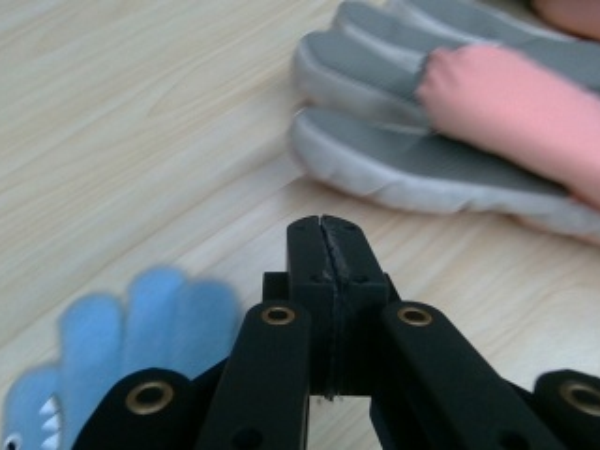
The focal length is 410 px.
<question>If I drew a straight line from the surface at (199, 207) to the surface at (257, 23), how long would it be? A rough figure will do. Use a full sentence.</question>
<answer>The distance separating the surface at (199, 207) and the surface at (257, 23) is roughly 110 mm.</answer>
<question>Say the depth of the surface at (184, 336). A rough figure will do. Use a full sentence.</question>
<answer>The surface at (184, 336) has a depth from the camera of 137 mm.</answer>
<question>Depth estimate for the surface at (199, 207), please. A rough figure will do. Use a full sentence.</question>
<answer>From where the picture was taken, the surface at (199, 207) is about 159 mm away.</answer>
